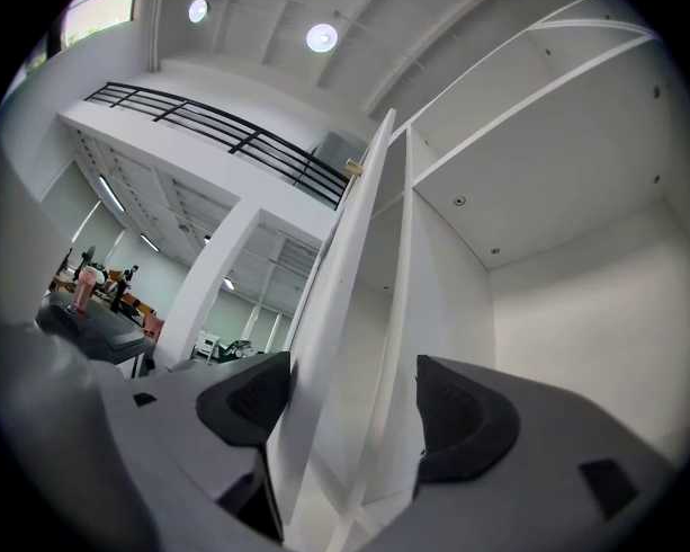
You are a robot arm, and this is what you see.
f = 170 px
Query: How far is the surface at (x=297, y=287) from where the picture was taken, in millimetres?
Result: 3938 millimetres
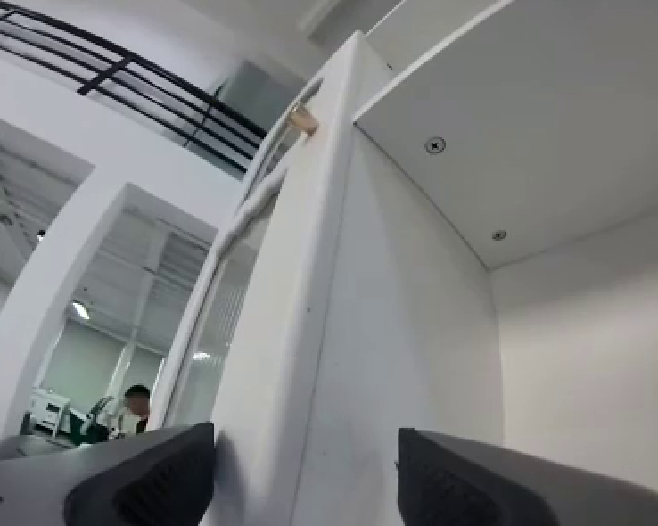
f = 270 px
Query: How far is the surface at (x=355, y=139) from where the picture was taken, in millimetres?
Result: 188 millimetres
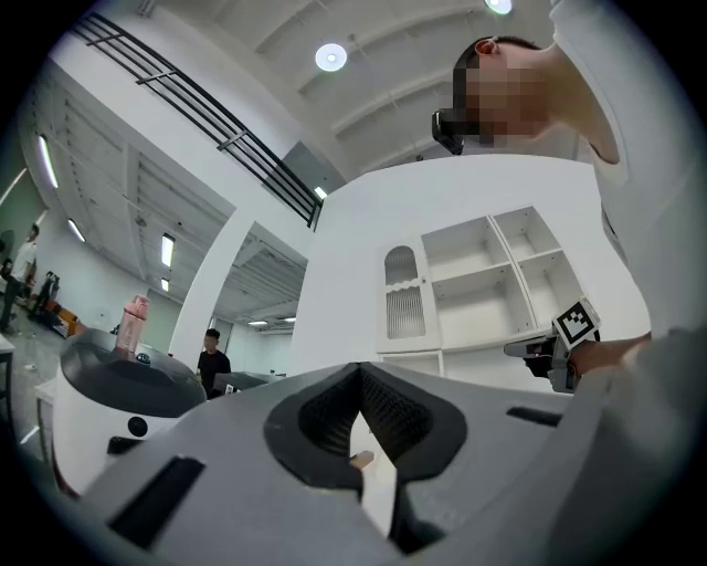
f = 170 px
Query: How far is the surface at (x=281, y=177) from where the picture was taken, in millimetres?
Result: 2108 millimetres
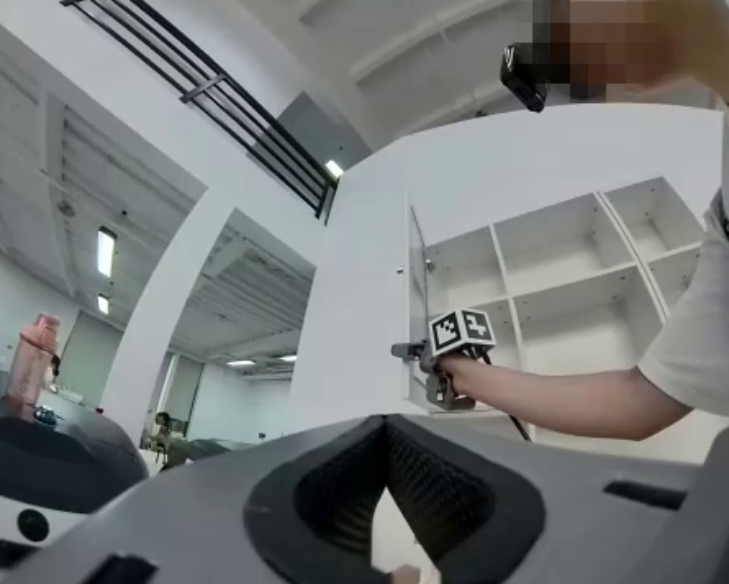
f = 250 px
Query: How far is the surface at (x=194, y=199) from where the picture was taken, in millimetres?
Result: 1436 millimetres
